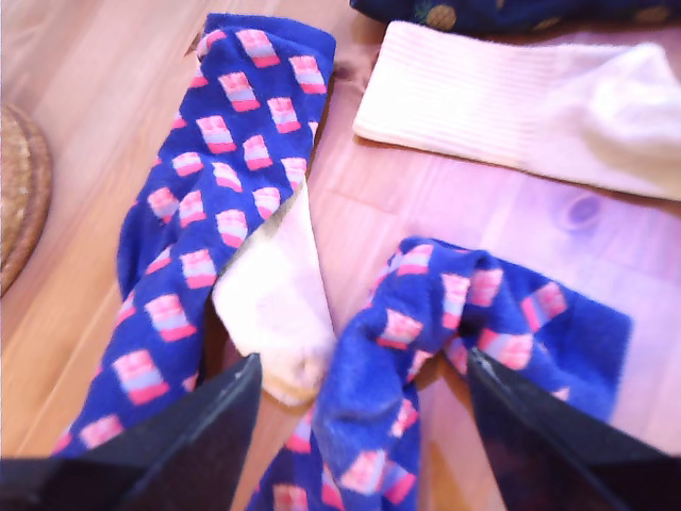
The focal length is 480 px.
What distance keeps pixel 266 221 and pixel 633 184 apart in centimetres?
18.2

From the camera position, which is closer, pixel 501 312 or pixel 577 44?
pixel 501 312

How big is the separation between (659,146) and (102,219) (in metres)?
0.311

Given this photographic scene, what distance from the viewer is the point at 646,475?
0.063 meters

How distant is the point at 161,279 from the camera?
225 mm

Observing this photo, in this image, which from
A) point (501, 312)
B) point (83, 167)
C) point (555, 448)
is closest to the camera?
point (555, 448)

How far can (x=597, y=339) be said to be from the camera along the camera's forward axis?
0.206m

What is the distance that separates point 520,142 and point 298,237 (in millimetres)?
127

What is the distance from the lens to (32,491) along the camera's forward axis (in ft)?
0.178

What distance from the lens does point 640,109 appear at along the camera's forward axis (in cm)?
22.9

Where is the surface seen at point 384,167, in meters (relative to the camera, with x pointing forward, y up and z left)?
(0.270, 0.053, -0.021)

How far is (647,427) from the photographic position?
0.205 m

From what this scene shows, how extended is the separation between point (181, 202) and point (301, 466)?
0.149 meters

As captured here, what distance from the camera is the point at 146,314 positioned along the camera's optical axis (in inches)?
8.53

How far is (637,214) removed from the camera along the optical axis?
230mm

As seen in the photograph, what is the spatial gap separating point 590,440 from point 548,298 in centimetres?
14.1

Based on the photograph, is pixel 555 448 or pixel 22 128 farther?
pixel 22 128

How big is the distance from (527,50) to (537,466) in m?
0.240

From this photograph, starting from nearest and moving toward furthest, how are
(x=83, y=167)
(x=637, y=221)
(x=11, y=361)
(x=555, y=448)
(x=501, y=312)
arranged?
(x=555, y=448) < (x=501, y=312) < (x=637, y=221) < (x=11, y=361) < (x=83, y=167)

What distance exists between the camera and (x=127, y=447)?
8.4 cm

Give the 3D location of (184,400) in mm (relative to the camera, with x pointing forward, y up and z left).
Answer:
(102, -29, 35)

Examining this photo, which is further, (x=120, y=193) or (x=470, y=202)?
(x=120, y=193)

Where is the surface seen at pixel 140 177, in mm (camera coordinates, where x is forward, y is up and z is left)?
(309, 54, 132)
